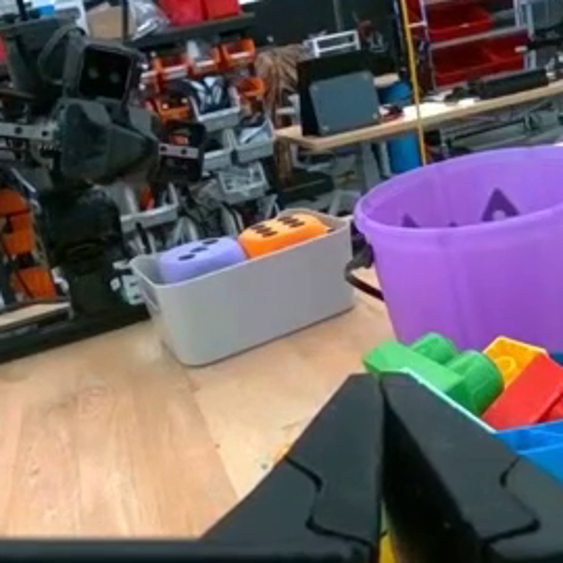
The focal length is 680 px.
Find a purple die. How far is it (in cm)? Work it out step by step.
Pixel: (197, 259)
Edges: (152, 271), (238, 247)
Apparent span = sqrt((238 - 152)**2 + (271 - 247)**2) = 89 px
Actual span ~ 8.7 cm
Distance from the camera = focal length * actual span / apparent span = 680 * 8.7 / 89 = 66.5 cm
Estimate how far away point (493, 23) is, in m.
4.72
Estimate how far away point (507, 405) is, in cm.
27.4
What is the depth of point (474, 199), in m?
0.54
